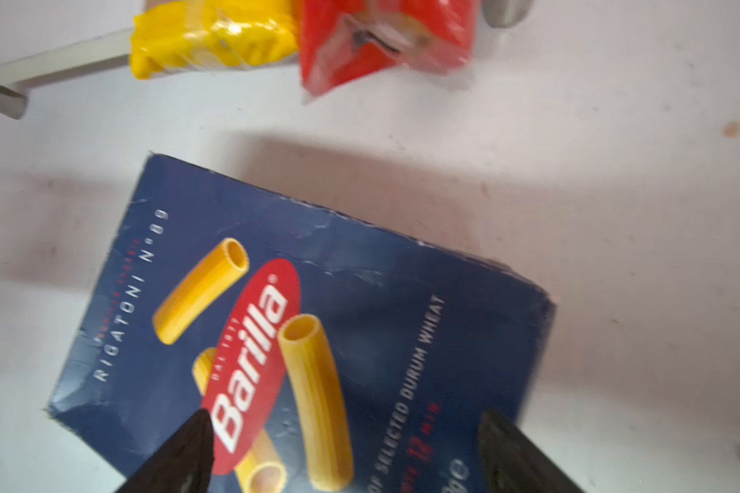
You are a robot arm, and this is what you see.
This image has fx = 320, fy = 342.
Operator: What about the red-ended bag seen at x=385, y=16, within 20 cm of the jaw tips?
(A) Yes (B) No
Robot: (A)
Operator: Which way is the Barilla box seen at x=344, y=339 from the fingertips, left or right, and how far?
Robot: right 0.3 cm
Operator: Suppose you drive the end effector forward by 4.7 cm. Would you still come up short of the Barilla box?
(A) No (B) Yes
Robot: (A)
